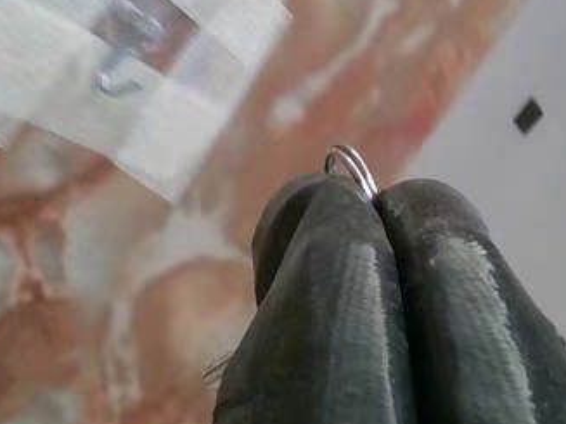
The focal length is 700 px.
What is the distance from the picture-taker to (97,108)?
0.781 feet

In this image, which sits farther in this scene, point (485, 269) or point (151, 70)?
point (151, 70)

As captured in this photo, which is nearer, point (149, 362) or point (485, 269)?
point (485, 269)

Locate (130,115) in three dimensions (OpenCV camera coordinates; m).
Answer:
(-0.054, -0.035, 0.248)

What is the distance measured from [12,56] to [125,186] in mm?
67

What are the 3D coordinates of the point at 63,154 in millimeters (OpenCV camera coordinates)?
(-75, -20, 239)

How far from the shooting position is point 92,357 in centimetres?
29.1

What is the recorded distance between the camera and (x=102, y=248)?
269mm

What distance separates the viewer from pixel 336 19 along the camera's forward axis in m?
0.289

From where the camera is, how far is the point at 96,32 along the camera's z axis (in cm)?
22.4

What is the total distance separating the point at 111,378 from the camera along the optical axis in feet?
0.997

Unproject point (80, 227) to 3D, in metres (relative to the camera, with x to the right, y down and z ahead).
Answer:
(-0.074, 0.005, 0.257)

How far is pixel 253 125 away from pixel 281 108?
15 mm

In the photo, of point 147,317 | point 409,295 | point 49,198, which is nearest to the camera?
point 409,295

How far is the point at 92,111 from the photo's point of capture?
23.8 centimetres

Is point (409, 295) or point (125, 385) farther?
point (125, 385)

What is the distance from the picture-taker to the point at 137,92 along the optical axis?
245mm

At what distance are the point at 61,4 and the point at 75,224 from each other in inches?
3.19

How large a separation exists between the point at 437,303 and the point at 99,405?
0.886ft

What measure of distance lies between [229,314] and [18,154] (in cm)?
13.9

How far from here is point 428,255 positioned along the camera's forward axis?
70 millimetres

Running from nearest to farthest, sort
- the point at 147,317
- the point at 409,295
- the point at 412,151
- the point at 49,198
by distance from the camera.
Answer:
the point at 409,295 → the point at 49,198 → the point at 147,317 → the point at 412,151

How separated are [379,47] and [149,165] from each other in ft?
0.400
